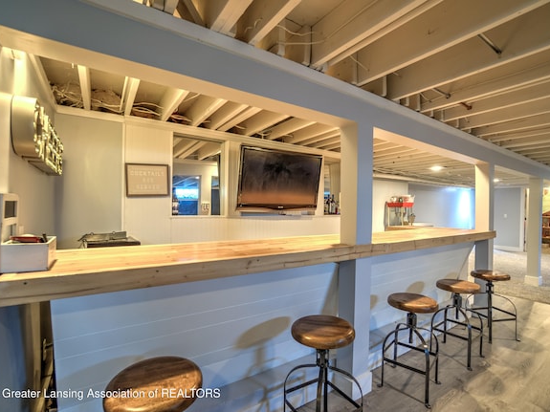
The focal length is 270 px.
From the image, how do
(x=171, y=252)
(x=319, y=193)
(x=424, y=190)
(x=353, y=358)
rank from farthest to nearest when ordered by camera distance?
(x=424, y=190)
(x=319, y=193)
(x=353, y=358)
(x=171, y=252)

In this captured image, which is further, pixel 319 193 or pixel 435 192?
pixel 435 192

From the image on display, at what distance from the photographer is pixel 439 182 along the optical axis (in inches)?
314

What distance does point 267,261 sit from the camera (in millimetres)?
1539

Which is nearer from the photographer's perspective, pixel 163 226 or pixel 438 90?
pixel 438 90

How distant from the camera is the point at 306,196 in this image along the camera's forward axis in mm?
3977

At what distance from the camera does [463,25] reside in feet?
4.43

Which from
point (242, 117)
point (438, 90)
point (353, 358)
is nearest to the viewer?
point (353, 358)

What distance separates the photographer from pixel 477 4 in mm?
1297

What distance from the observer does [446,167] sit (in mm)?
5607

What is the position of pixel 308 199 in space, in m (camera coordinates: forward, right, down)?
(4.00, 0.49, -0.10)

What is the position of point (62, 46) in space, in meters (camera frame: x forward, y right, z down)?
(1.06, -0.81, -0.61)

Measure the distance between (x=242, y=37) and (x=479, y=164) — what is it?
3.46m

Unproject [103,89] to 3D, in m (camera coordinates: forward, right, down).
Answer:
(2.57, -1.59, -1.09)

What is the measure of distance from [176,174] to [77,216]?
6.17 ft

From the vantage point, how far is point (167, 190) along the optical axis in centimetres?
305

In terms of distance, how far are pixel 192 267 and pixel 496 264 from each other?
8.10 m

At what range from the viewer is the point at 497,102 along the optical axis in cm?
232

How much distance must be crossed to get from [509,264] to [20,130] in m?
9.16

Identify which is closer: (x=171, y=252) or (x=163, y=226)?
(x=171, y=252)

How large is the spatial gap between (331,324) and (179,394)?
0.91 meters

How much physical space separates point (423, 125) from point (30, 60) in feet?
9.57

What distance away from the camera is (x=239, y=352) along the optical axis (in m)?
1.77
